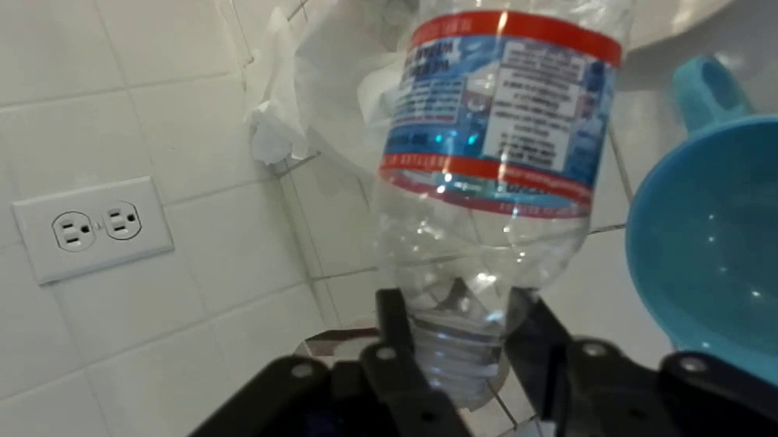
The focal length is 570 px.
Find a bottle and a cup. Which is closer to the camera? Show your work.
Bottle: pixel (498, 118), depth ≈ 13.6 cm
Cup: pixel (741, 244), depth ≈ 23.6 cm
Compare the depths: 13.6 < 23.6
Closer to the camera: bottle
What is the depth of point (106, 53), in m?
0.51
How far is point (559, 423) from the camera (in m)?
0.13
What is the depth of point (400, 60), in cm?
34.1
